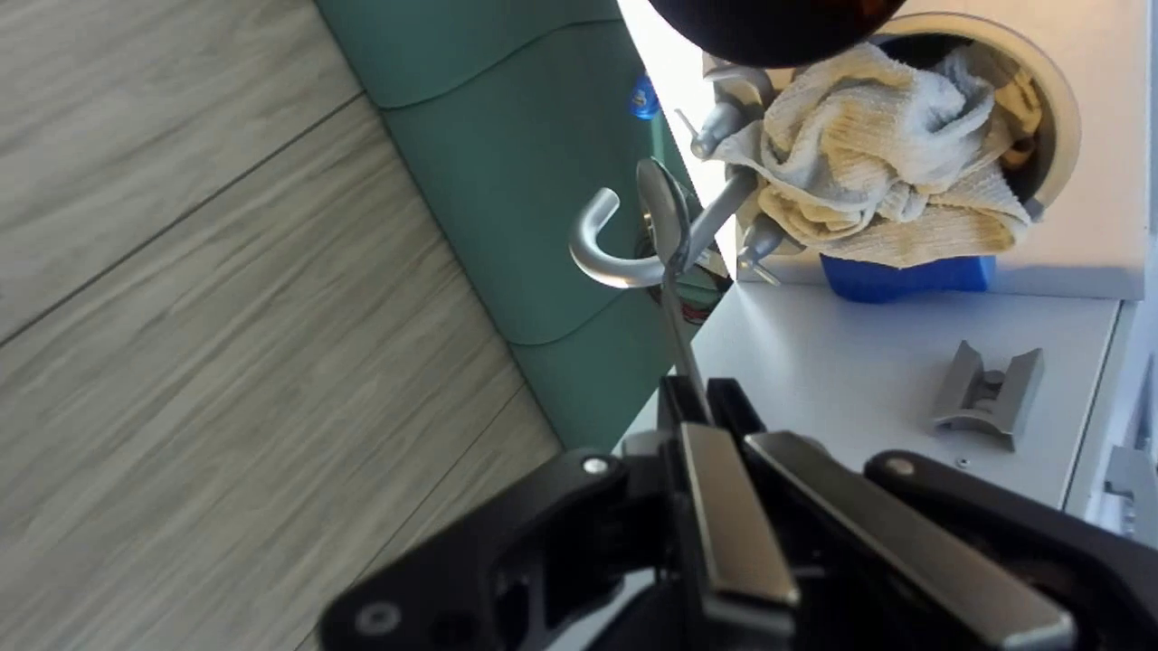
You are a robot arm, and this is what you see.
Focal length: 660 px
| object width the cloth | 0.177 m |
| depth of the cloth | 0.397 m |
